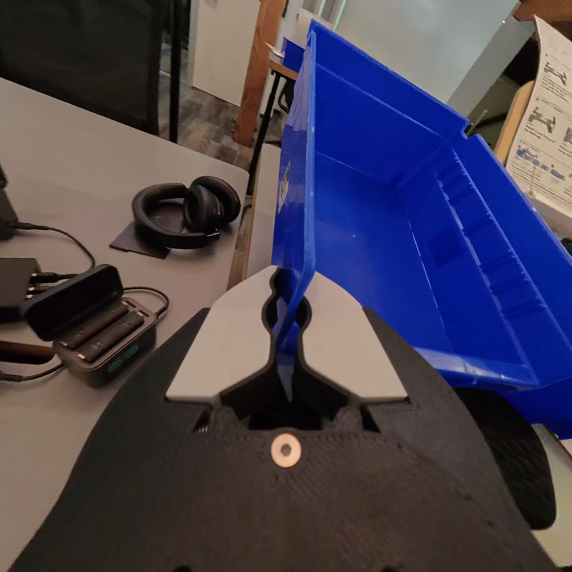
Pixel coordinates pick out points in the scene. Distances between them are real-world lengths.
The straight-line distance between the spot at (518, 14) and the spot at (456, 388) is 8091 millimetres.
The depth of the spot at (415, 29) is 3306 millimetres.
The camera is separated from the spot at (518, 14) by 4611 millimetres.
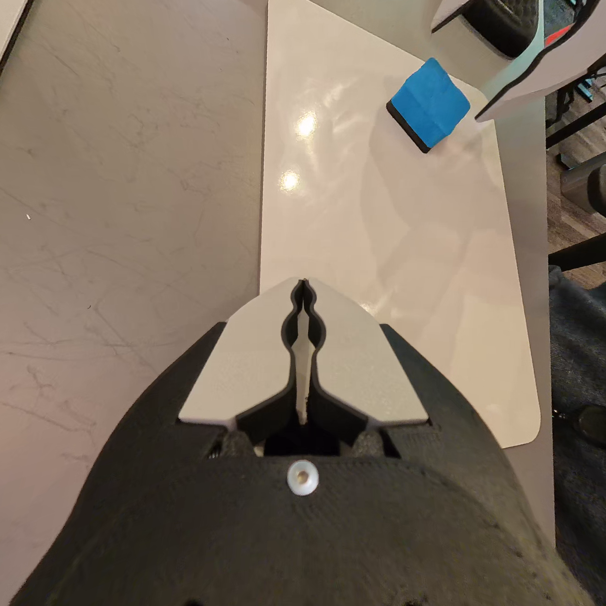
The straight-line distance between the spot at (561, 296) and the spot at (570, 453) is 141 millimetres.
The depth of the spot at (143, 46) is 138 millimetres.
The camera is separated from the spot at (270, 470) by 50 millimetres.
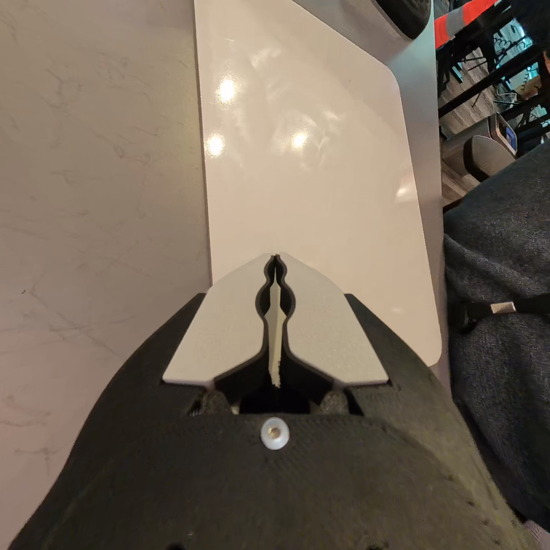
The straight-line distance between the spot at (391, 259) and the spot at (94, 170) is 222 millimetres.
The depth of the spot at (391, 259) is 213 millimetres.
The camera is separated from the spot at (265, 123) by 162 millimetres.
